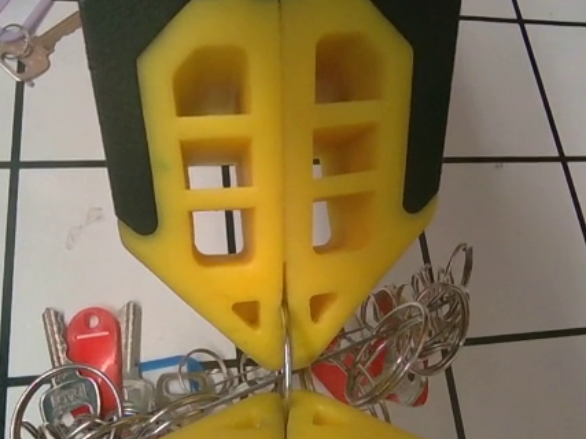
In the camera view, is neither 'the gripper is left of the silver key @ [139, 393]' nor 'the silver key @ [139, 393] is right of the gripper' false?

no

Which side, right or left, should the arm veer to deliberately nudge the red tag @ [92, 331]?

left

